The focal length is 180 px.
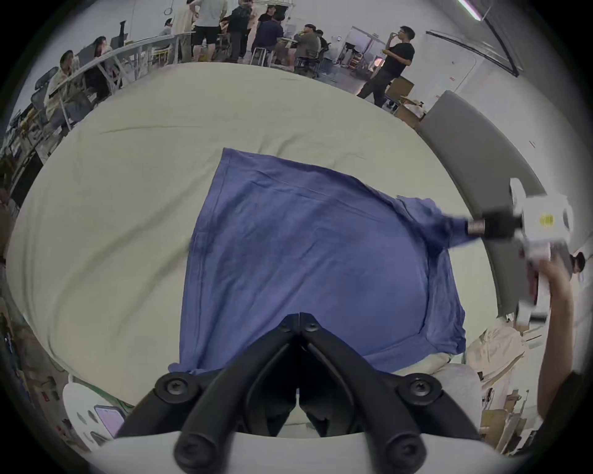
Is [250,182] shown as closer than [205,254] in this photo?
No

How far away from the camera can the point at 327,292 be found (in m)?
0.237

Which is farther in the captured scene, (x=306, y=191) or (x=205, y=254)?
(x=306, y=191)

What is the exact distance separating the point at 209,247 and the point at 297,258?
0.121 m

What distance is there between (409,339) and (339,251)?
208 millimetres

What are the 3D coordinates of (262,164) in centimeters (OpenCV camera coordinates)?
(-6.3, -13.6, 30.6)

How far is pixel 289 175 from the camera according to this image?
1.034 ft

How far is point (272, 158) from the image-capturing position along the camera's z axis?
0.321 meters

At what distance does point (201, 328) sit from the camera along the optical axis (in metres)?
0.163

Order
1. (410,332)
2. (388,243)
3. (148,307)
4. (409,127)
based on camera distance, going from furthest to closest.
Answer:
1. (409,127)
2. (388,243)
3. (410,332)
4. (148,307)

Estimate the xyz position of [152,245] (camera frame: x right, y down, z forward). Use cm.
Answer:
(-19.5, 1.0, 18.7)

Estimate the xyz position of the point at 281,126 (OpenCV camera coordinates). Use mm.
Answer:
(-39, -288, 394)

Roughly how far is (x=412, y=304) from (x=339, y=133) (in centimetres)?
49.6

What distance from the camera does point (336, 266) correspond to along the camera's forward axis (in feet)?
0.854

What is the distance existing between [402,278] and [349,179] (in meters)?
0.234

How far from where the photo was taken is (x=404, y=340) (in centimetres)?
23.3

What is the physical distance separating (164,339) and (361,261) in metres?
0.305

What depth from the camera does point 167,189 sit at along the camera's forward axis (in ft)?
0.745

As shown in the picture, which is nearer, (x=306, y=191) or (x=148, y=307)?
(x=148, y=307)

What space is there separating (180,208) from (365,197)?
0.351m

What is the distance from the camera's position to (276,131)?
0.375 metres

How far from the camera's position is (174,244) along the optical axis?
0.198 meters

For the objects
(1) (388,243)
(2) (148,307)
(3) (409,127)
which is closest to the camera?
(2) (148,307)
